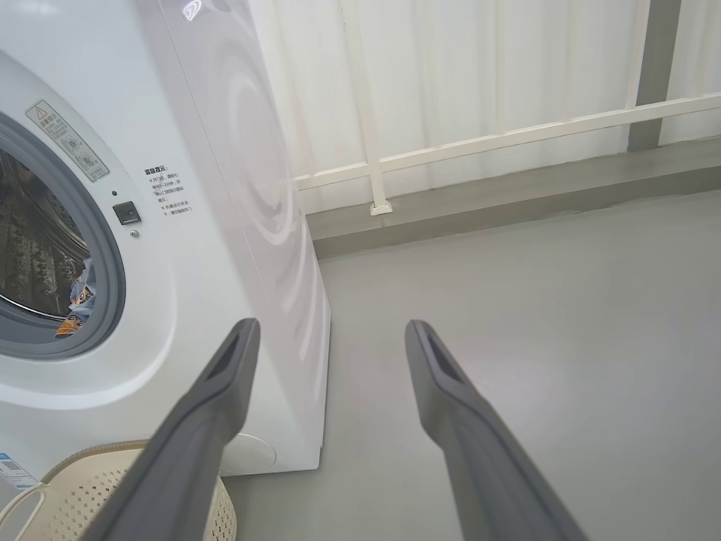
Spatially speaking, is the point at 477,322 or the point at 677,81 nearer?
the point at 477,322

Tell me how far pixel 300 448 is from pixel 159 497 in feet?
1.736

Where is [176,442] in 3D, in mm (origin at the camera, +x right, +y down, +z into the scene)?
(-35, 32, 64)

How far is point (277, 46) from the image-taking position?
112.3 centimetres

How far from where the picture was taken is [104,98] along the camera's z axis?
0.296 m

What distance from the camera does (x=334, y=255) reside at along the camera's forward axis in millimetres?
1262

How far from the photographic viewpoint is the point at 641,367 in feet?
2.178

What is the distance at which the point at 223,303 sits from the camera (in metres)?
0.396

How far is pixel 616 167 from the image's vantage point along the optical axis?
129.8 centimetres

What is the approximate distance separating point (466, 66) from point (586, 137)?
1.681 feet

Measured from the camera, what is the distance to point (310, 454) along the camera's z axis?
21.14 inches

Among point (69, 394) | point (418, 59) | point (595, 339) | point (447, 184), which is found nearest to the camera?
point (69, 394)

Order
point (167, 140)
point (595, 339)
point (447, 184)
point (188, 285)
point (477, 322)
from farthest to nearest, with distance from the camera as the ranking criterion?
point (447, 184)
point (477, 322)
point (595, 339)
point (188, 285)
point (167, 140)

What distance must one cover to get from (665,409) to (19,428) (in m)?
1.007

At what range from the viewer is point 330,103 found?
47.61 inches

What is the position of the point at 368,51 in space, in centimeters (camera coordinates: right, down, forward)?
(1.6, -64.9, 114.5)

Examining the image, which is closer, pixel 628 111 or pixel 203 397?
pixel 203 397

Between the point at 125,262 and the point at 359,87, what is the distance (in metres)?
0.980

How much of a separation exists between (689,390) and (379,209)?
936mm

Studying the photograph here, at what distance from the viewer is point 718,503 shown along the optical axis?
0.458 metres

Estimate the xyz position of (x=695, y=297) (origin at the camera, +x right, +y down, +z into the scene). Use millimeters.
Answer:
(676, 55, 796)

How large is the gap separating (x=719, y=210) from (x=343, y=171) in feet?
3.504

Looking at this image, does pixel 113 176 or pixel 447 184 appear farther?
pixel 447 184
